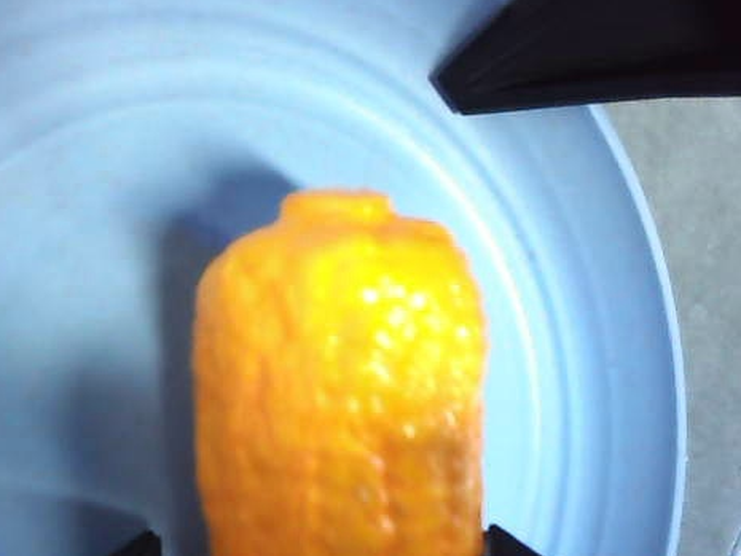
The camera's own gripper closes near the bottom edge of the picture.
Along the gripper's own axes, the plate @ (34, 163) is offset from the fingertips by 0.048 meters left, 0.062 meters up and 0.017 meters forward.
